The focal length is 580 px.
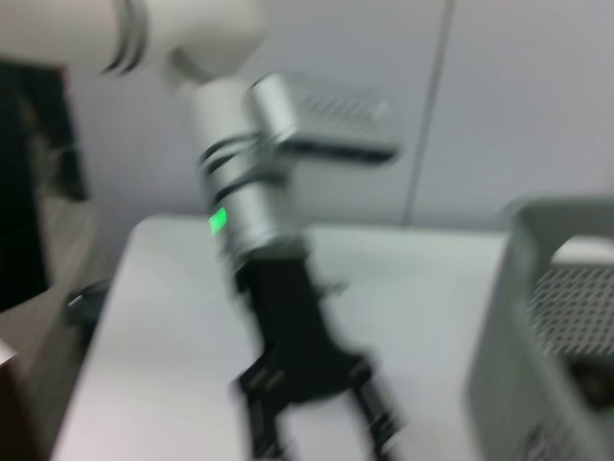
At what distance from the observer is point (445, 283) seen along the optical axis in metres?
0.656

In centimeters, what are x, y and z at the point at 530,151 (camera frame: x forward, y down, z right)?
(68.5, -9.7, 25.4)

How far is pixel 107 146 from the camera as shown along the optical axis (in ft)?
2.159

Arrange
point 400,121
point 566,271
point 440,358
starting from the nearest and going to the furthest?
point 566,271
point 440,358
point 400,121

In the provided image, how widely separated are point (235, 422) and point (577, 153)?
49.6 cm

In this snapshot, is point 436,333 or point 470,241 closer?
point 436,333

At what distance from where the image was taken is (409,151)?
0.677 meters

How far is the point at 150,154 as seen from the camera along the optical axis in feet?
2.184

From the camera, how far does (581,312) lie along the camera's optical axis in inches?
19.54

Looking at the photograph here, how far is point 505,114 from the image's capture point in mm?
655

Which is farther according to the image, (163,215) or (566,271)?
(163,215)

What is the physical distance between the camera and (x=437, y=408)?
1.663 ft

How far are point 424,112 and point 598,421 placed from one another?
35.1cm

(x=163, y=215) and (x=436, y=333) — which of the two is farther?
(x=163, y=215)

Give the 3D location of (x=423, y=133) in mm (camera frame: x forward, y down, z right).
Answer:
(664, -114, 126)

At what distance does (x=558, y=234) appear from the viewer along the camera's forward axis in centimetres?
43.8

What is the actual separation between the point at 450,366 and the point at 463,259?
0.182 meters

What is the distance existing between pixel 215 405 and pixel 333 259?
0.788ft

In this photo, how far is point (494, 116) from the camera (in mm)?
656

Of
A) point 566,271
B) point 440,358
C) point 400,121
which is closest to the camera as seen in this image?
point 566,271

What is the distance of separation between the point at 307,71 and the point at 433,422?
368mm

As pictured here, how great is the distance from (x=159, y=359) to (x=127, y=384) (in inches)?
1.44

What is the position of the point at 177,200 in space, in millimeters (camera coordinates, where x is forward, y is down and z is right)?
(703, -41, -163)
